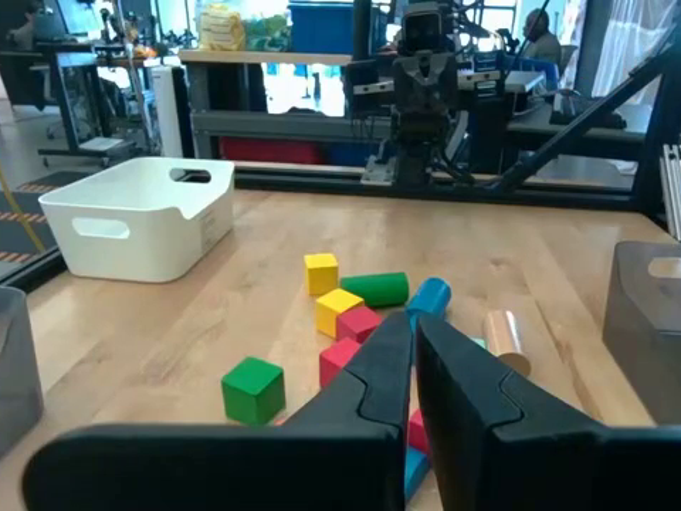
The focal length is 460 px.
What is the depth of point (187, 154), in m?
2.741
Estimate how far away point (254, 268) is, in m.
0.500
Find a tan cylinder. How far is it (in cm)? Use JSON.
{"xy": [501, 328], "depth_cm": 36.1}
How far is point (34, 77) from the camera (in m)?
4.186
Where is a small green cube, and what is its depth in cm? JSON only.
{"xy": [253, 382], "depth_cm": 29.3}
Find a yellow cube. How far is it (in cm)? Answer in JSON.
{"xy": [338, 300], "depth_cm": 38.7}
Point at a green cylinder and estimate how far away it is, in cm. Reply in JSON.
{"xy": [382, 290], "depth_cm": 42.4}
